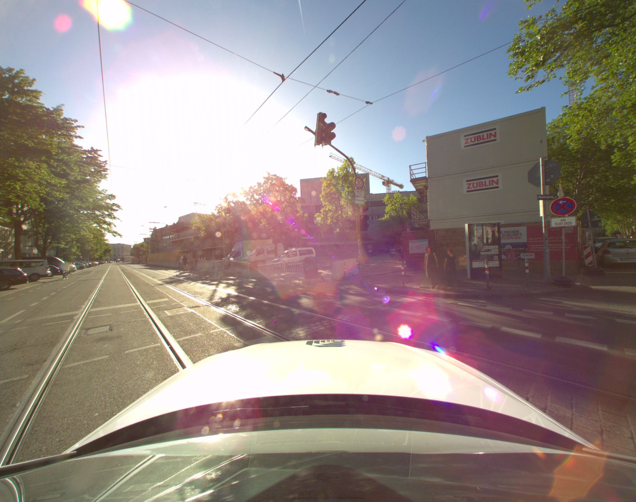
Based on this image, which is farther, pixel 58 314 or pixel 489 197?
pixel 489 197

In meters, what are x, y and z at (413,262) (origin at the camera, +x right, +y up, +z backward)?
(5.95, -0.86, -15.54)

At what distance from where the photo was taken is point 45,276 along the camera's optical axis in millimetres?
22799

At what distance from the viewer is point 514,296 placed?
707 cm

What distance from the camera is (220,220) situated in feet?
126

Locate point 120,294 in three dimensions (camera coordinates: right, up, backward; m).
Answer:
(-9.56, -2.11, -11.26)

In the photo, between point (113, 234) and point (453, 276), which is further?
point (113, 234)

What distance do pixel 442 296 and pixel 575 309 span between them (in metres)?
2.98

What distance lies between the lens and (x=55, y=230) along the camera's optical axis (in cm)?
2976

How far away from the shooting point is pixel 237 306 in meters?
7.24

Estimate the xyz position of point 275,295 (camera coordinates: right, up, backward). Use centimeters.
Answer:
(-176, -172, -896)

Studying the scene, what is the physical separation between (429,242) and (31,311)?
1836 centimetres

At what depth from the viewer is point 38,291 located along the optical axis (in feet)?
49.3

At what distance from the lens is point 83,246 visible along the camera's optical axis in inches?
2054

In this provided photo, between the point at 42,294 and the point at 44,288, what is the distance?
475 centimetres

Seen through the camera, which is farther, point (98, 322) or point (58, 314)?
point (58, 314)

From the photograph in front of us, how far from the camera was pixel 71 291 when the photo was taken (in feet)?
45.4

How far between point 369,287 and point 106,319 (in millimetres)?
8722

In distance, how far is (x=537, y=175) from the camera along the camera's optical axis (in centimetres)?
872

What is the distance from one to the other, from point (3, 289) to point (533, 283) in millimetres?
29544

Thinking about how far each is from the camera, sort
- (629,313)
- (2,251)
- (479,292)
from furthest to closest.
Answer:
(2,251) → (479,292) → (629,313)

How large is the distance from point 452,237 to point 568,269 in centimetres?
507

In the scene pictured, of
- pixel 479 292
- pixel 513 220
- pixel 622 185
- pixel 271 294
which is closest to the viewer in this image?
pixel 479 292
